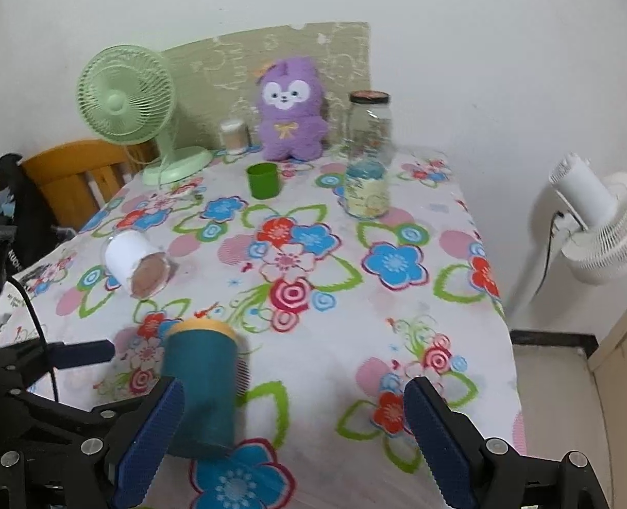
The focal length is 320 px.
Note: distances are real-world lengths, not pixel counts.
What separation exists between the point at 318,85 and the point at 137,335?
0.548 m

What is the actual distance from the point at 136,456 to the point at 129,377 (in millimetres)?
258

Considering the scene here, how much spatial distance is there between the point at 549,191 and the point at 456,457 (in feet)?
2.788

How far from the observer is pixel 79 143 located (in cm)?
71.6

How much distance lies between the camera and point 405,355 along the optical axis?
0.274 m

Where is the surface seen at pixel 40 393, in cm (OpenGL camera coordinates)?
(-32.3, -15.3, -24.3)

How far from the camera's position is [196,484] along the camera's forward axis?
0.188 metres

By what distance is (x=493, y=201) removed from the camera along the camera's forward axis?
70.8cm

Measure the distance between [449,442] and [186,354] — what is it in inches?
8.15

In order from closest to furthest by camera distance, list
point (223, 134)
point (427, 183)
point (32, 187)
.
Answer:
point (427, 183), point (223, 134), point (32, 187)

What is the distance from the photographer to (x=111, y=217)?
54.2cm

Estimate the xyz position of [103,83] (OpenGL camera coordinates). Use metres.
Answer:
(-0.379, 0.338, -0.433)

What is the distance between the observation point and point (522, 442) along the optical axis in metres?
0.192

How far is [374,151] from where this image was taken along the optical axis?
543mm

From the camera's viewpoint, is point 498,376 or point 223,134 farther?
point 223,134

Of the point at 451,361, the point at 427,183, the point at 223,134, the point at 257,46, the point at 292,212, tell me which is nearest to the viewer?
the point at 451,361

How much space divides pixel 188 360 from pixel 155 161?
0.634 metres

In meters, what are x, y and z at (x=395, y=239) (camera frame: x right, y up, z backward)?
(0.108, 0.021, -0.409)

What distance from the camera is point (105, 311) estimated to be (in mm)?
344

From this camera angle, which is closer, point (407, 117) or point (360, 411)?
point (360, 411)

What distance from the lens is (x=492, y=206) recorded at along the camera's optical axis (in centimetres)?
71.7

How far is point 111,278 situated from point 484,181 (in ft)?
2.607

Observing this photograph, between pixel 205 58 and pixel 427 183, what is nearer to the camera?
pixel 427 183
